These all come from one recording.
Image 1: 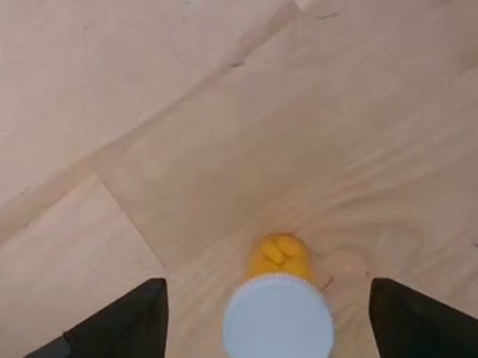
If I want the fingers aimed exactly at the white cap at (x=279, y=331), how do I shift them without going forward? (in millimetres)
right: 2 millimetres and down: 2 millimetres
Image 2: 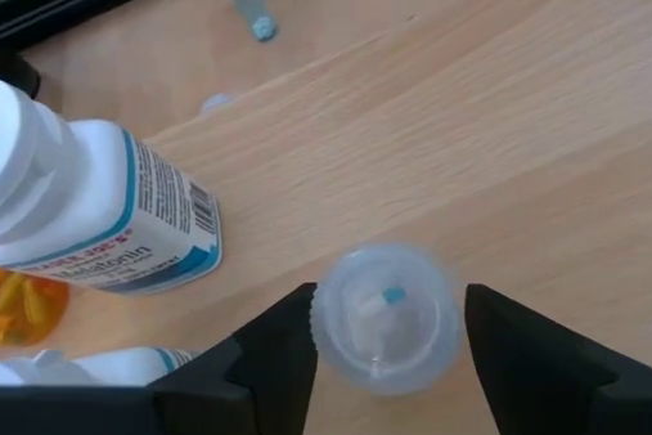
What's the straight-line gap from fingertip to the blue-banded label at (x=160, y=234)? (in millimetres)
77 millimetres
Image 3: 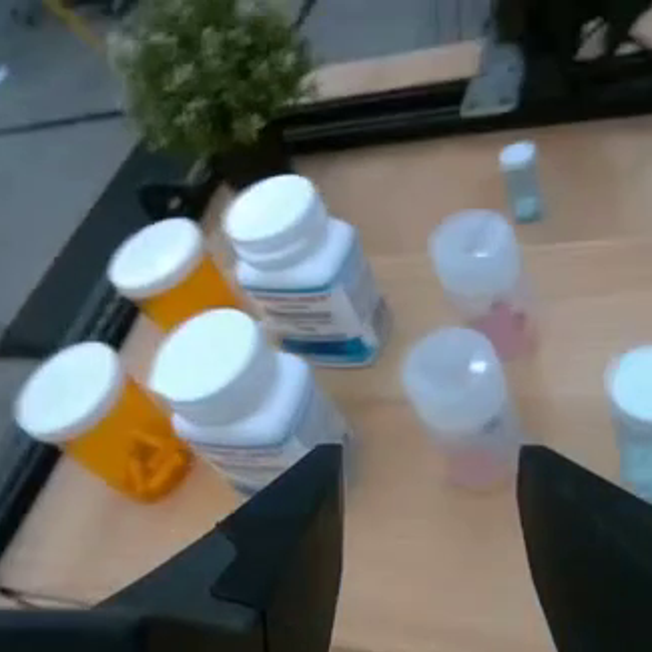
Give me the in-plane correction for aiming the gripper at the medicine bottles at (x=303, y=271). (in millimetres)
left: 36 millimetres and up: 3 millimetres
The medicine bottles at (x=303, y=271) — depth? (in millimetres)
257 millimetres
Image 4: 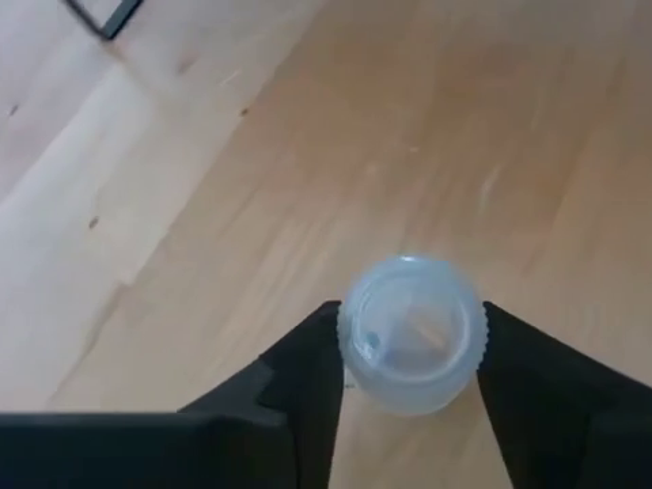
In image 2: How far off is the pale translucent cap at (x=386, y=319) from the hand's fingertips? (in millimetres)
20 millimetres
